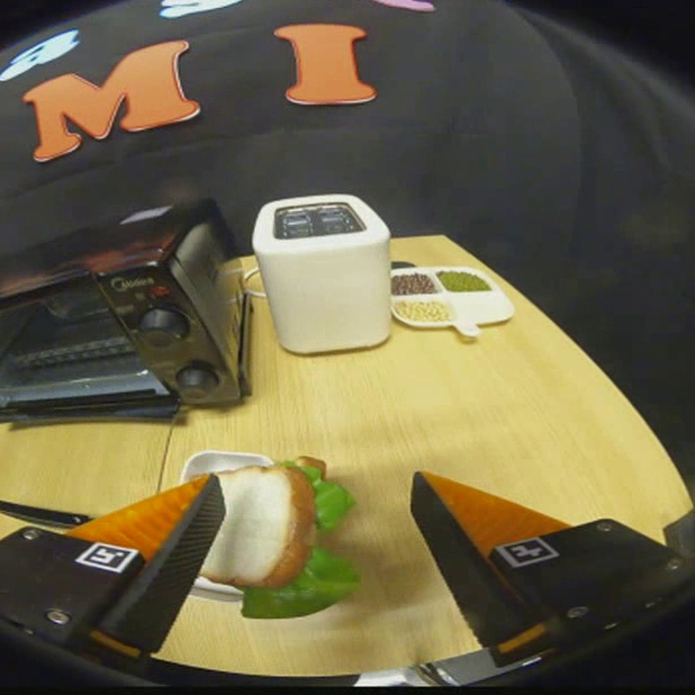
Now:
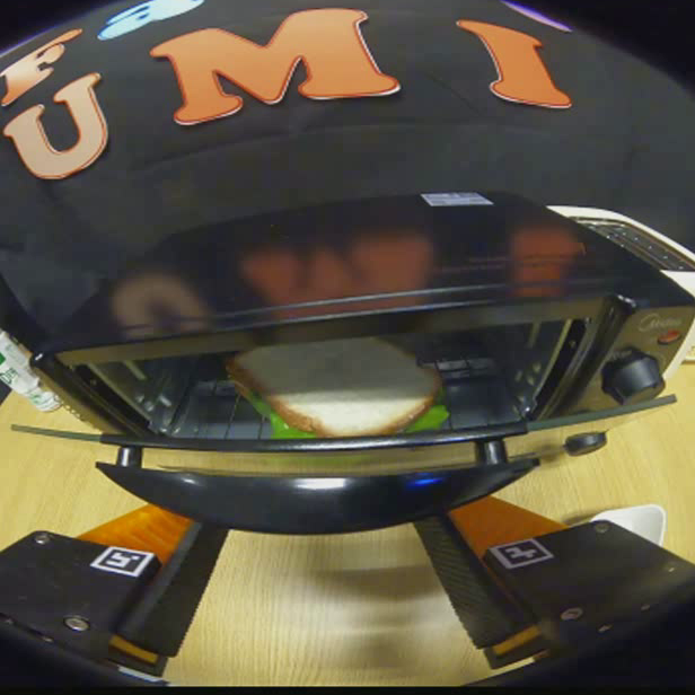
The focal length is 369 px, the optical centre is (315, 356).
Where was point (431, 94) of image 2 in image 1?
[232, 109]
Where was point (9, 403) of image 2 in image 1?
out of view
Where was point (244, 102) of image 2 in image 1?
[81, 139]
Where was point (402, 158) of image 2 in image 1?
[203, 172]
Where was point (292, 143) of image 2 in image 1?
[117, 169]
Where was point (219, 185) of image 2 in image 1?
[66, 207]
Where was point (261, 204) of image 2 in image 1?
[97, 221]
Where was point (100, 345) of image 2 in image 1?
out of view
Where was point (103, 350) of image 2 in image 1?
out of view
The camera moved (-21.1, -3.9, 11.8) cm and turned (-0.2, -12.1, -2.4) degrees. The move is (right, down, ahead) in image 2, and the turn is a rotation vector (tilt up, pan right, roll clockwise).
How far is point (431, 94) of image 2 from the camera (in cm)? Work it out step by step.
Match in image 1: (232, 109)
Lens distortion: too large to triangulate
Depth ≈ 41.8 cm
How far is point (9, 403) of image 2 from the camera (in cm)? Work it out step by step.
Match in image 1: out of view, so can't triangulate
Depth ≈ 49.8 cm
